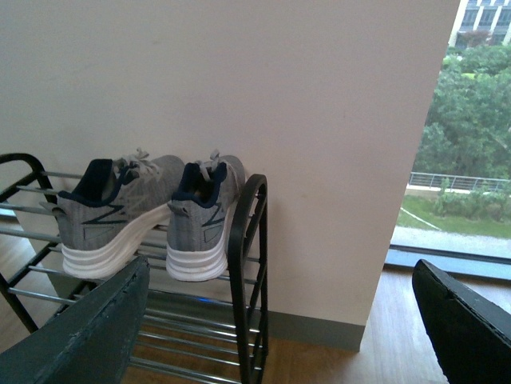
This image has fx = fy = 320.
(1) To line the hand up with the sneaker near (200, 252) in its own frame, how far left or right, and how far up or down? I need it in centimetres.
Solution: Left: 7.2 cm, then down: 16.8 cm.
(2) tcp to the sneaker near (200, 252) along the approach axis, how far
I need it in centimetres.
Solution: 20.7 cm.
